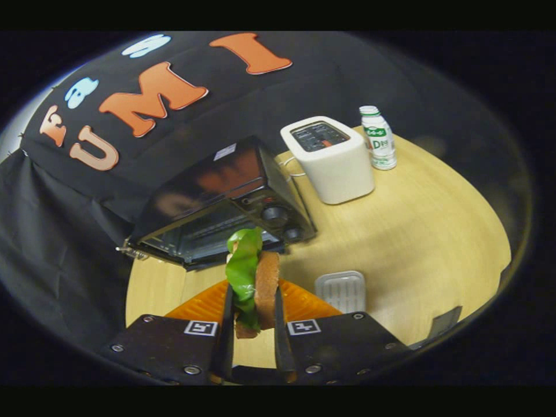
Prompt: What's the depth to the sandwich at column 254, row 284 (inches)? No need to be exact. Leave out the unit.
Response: 4

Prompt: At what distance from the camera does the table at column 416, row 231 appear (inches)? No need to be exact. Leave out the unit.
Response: 10

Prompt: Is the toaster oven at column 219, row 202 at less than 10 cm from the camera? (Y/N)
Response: N.

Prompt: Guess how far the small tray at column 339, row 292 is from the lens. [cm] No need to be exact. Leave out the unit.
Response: 24

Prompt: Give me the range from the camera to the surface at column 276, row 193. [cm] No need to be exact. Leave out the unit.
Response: 23

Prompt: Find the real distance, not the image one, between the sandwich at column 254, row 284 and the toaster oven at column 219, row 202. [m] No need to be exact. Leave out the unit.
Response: 0.15

